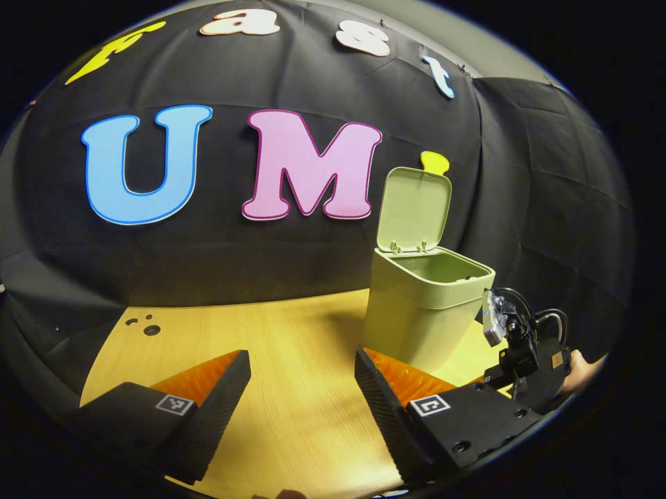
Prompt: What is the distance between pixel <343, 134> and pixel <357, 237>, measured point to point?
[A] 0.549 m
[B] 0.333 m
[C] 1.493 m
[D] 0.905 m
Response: B

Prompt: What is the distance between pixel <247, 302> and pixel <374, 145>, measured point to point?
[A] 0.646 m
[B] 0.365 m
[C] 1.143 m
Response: A

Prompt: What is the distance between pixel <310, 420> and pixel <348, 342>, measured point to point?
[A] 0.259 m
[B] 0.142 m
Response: A

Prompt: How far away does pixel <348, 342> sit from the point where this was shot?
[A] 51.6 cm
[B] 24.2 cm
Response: A

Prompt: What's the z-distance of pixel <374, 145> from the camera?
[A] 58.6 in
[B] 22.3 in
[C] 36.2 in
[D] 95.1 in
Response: B

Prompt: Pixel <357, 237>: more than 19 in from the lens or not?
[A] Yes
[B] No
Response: A

